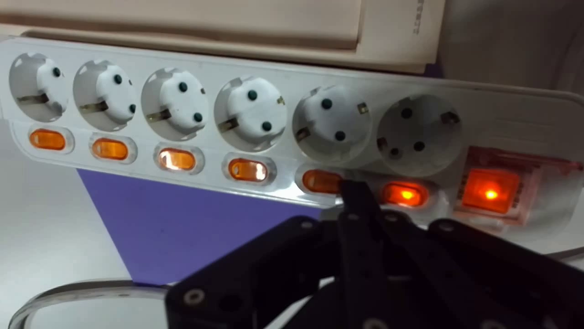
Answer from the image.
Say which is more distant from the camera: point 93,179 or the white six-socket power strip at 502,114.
Point 93,179.
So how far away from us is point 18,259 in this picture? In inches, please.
~11.5 in.
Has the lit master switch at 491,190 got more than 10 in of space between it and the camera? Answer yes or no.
No.
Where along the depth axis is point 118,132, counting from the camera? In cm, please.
~19.4 cm.
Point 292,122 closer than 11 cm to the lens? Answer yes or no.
No.
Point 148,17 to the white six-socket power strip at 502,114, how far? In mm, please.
~204 mm.
